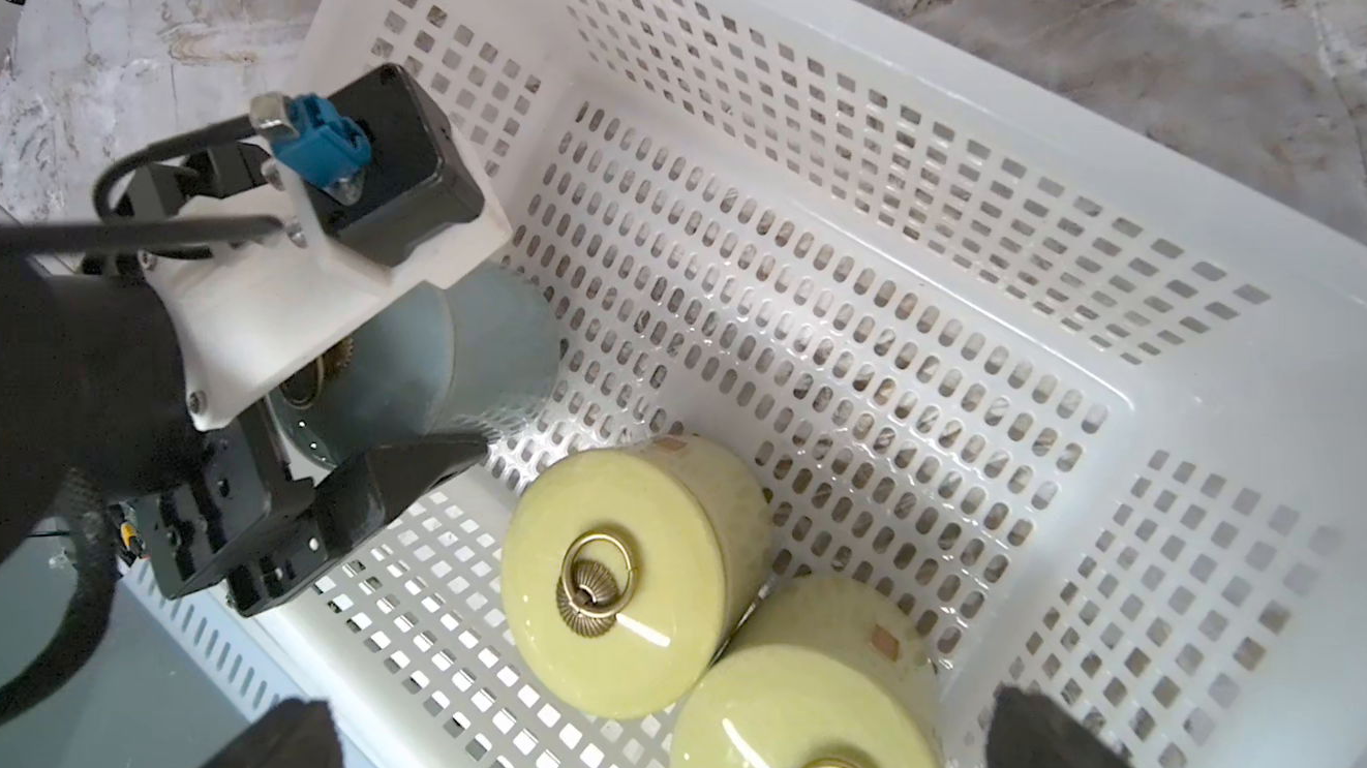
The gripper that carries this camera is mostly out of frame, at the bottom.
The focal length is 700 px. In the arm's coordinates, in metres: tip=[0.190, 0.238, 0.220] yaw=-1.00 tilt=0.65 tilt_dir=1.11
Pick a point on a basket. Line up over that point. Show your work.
Basket: pixel (976, 95)
Spot straight below the gripper: (851, 512)
Gap right in the picture ~ 0.046 m
Gap up in the picture ~ 0.116 m
Picture right, in the arm's axes = (cos(yaw), sin(yaw)) = (cos(-1.00), sin(-1.00)) = (0.540, -0.841)
Picture up, in the arm's axes = (-sin(yaw), cos(yaw)) = (0.841, 0.540)
Move = gap right * picture right + gap up * picture up = 0.046 * (0.540, -0.841) + 0.116 * (0.841, 0.540) = (0.122, 0.024) m
Target = tip + move = (0.190, 0.238) + (0.122, 0.024) = (0.312, 0.262) m
Length of the move = sqrt(0.122**2 + 0.024**2) = 0.124 m
Already lined up (within 0.02 m)? 0.124 >= 0.02, so no
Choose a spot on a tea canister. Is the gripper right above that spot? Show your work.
Tea canister: pixel (466, 354)
Spot straight below the gripper: (851, 512)
Gap right in the picture ~ -0.124 m
Gap up in the picture ~ 0.057 m
Picture right, in the arm's axes = (cos(yaw), sin(yaw)) = (cos(-1.00), sin(-1.00)) = (0.540, -0.841)
Picture up, in the arm's axes = (-sin(yaw), cos(yaw)) = (0.841, 0.540)
Move = gap right * picture right + gap up * picture up = -0.124 * (0.540, -0.841) + 0.057 * (0.841, 0.540) = (-0.019, 0.135) m
Target = tip + move = (0.190, 0.238) + (-0.019, 0.135) = (0.171, 0.373) m
Length of the move = sqrt((-0.019)**2 + 0.135**2) = 0.136 m
Lined up (within 0.02 m)? 0.136 >= 0.02, so no
